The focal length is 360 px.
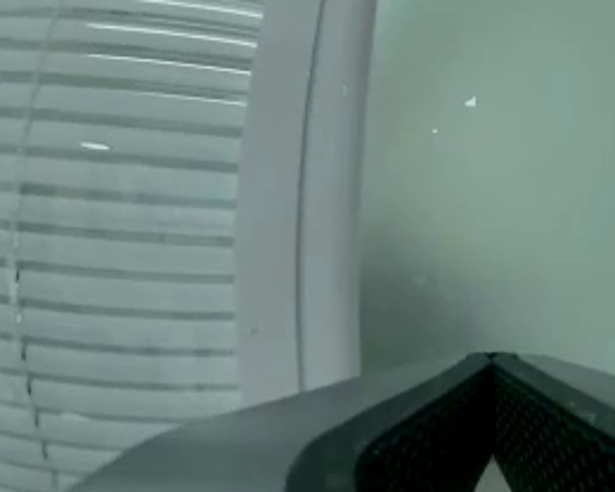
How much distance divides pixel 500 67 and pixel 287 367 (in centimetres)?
27.5

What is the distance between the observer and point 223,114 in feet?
0.685

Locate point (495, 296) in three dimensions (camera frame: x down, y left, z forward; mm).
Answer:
(46, -144, 260)

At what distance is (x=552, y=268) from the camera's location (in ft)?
0.856

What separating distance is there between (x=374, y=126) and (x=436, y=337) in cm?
16.3

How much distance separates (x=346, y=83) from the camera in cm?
20.0

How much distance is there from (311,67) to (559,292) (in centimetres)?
27.3

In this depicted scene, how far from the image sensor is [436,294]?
0.256m

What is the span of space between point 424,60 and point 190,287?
0.726ft

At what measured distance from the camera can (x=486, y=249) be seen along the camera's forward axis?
25.6cm

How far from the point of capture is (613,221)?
0.857 ft

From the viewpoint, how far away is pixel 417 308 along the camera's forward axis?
256 mm

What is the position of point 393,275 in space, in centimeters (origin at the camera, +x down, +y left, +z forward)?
(2.2, -5.9, 25.3)

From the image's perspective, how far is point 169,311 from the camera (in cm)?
21.9

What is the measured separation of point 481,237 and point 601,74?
23.2 centimetres

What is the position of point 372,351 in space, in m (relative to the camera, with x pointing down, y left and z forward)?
(0.075, -0.042, 0.255)

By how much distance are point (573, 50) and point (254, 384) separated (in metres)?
0.389

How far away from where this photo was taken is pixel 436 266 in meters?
0.255
